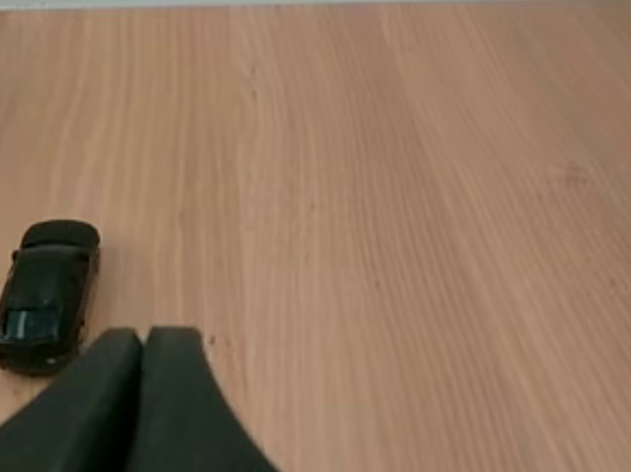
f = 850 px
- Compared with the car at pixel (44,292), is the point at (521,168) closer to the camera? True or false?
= false
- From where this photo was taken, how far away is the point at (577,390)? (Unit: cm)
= 28.0
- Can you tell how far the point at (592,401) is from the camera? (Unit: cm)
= 27.7
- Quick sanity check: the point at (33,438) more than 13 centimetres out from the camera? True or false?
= false
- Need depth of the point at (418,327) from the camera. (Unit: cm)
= 29.6
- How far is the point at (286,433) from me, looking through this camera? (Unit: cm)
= 26.1
